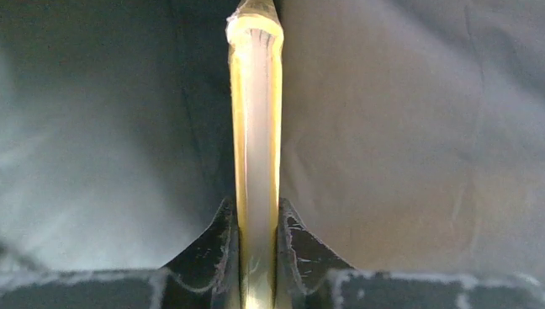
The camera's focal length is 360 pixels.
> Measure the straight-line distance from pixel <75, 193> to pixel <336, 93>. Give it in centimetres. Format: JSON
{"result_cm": 15.3}
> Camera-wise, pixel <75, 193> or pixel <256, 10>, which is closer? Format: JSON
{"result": "pixel <256, 10>"}
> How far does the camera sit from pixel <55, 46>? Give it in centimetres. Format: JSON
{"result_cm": 17.5}
